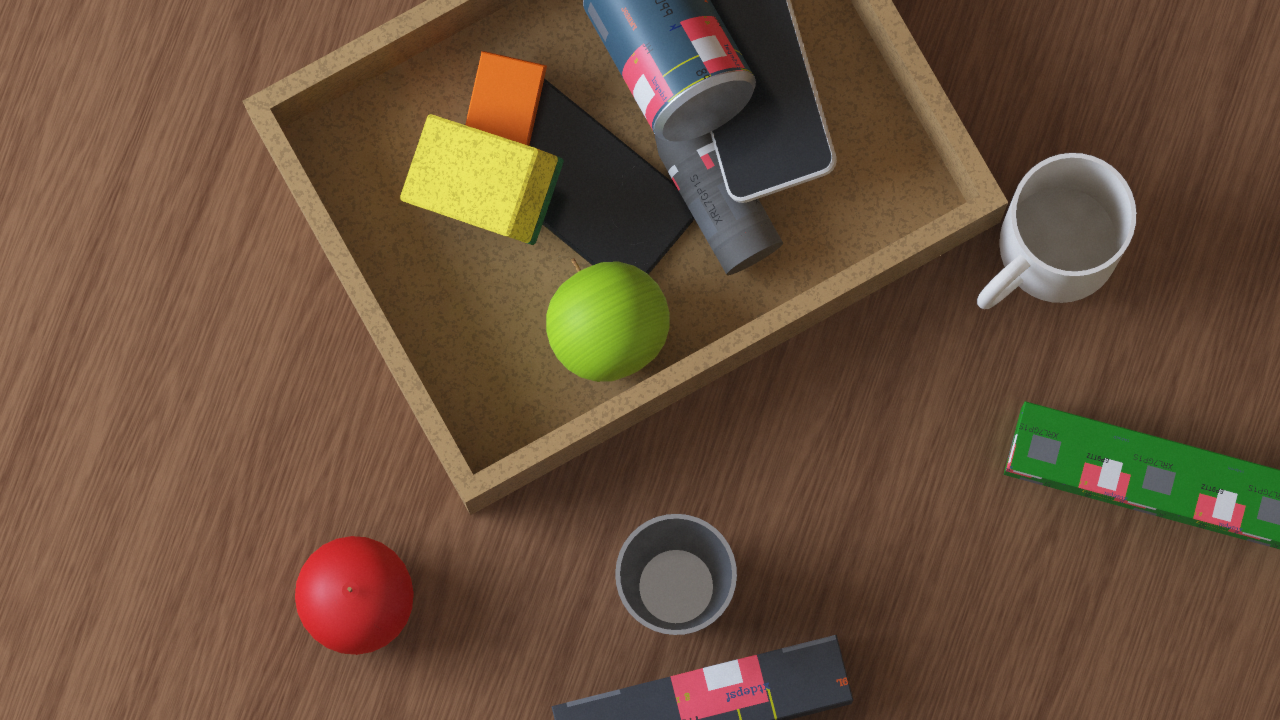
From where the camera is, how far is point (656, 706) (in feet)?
9.80

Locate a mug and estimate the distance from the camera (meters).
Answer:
(1063,230), 3.064 meters

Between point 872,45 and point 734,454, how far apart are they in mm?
288

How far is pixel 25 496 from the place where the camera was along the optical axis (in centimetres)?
304.9

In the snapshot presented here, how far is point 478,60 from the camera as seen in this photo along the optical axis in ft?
10.12

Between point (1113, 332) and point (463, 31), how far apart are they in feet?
1.56

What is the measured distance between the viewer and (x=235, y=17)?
10.148ft

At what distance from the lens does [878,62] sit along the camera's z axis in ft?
10.11

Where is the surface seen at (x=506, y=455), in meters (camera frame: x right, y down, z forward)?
(-0.088, 0.063, 3.047)

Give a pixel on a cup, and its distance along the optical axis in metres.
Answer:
(676, 574), 3.034 metres

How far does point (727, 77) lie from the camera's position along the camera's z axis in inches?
116.87

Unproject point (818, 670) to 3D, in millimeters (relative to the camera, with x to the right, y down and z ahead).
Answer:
(115, 200, 2989)

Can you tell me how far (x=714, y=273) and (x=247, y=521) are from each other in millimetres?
348

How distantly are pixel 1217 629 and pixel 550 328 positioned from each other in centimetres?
47.8

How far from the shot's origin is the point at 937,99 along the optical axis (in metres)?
3.00

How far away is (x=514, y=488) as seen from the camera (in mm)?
3034
